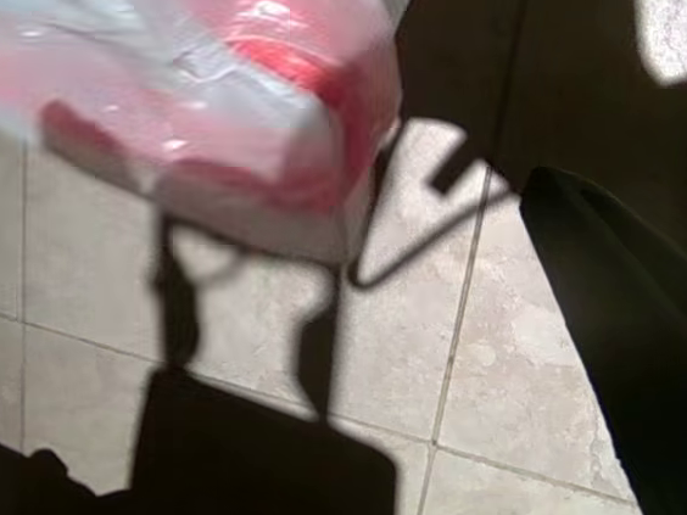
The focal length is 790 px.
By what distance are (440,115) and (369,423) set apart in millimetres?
194

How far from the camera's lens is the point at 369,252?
18.76 inches

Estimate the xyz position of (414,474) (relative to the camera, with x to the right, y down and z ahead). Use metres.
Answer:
(0.040, 0.132, 0.507)

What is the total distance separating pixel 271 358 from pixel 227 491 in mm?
108

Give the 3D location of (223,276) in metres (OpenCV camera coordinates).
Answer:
(-0.079, 0.012, 0.503)

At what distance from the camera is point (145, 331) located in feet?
1.73

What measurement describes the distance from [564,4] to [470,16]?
4.4cm

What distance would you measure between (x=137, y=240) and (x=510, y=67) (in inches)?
9.84

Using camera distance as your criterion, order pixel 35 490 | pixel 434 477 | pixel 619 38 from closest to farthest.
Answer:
pixel 619 38
pixel 434 477
pixel 35 490

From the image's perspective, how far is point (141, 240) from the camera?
19.90 inches

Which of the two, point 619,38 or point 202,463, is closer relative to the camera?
point 619,38

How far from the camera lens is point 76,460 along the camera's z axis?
0.58 m

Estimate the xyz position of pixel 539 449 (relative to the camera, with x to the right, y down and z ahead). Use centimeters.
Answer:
(10.6, 10.9, 48.5)

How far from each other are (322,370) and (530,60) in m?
0.22

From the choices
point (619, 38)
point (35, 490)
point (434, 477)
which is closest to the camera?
point (619, 38)

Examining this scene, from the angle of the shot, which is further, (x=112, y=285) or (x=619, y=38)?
(x=112, y=285)

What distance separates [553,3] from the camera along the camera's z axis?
41.5 cm

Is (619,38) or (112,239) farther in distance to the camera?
(112,239)

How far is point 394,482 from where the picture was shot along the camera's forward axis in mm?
512

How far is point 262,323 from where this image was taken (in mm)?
506

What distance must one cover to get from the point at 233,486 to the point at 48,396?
0.507 ft

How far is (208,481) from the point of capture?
54.7 centimetres

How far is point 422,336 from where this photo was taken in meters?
0.48
